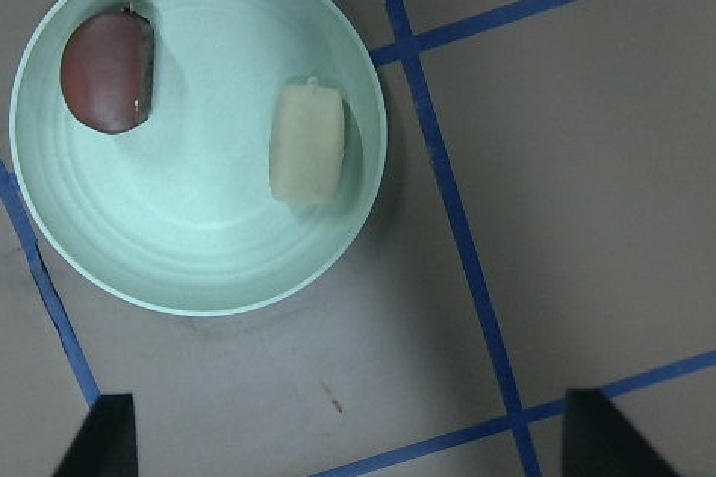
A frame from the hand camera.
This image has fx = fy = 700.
Query: How far apart are the jaw tips and the plate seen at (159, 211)? Answer in a sentence.
Result: The distance separating the plate from the fingertips is 10.2 inches.
